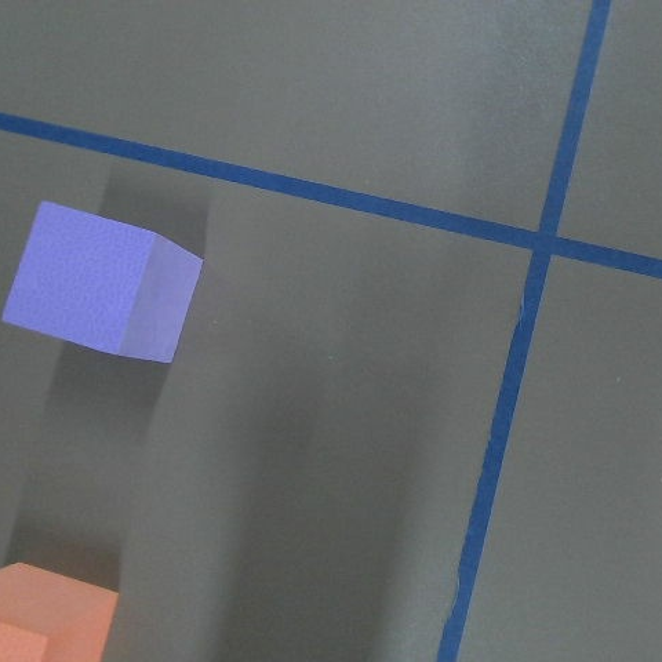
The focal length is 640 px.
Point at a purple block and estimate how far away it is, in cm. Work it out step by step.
Position in the image: (101, 283)
Opposite edges: (85, 344), (122, 223)
Span in the image = sqrt((122 - 85)**2 + (344 - 223)**2) = 127 px
Real span ~ 5.9 cm
Distance from the camera = focal length * real span / span in the image = 640 * 5.9 / 127 = 29.7 cm
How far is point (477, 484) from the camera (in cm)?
33.7
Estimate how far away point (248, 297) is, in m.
0.355
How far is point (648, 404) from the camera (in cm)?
33.4
